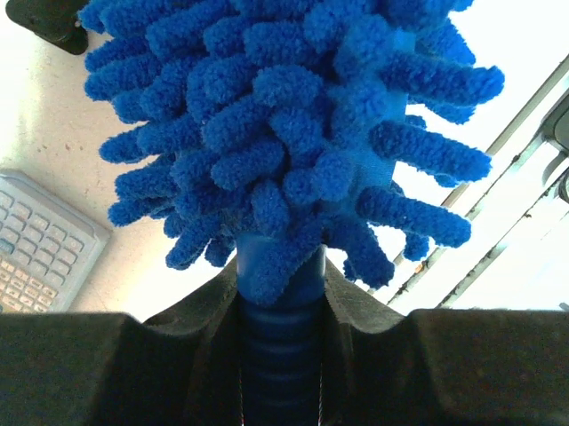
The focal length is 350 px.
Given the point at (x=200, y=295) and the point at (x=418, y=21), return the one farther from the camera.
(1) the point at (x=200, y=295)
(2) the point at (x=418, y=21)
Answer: 1
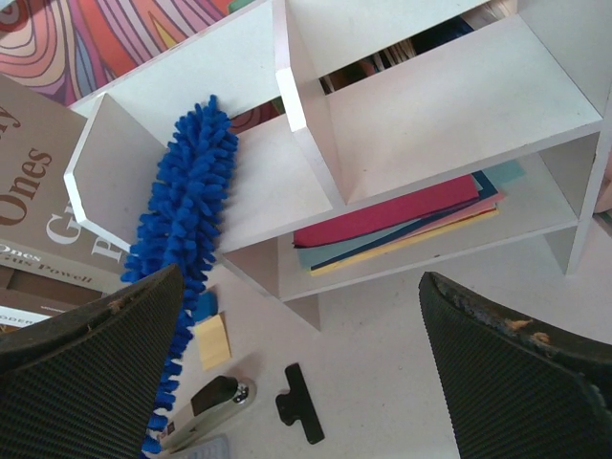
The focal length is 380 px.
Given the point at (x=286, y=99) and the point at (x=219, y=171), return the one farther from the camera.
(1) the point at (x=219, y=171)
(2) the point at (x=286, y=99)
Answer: 1
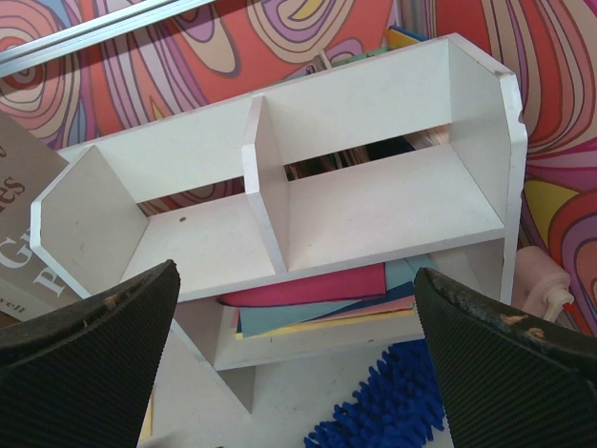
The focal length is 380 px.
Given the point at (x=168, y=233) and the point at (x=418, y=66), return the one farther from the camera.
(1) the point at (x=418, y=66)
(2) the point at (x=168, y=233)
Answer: 2
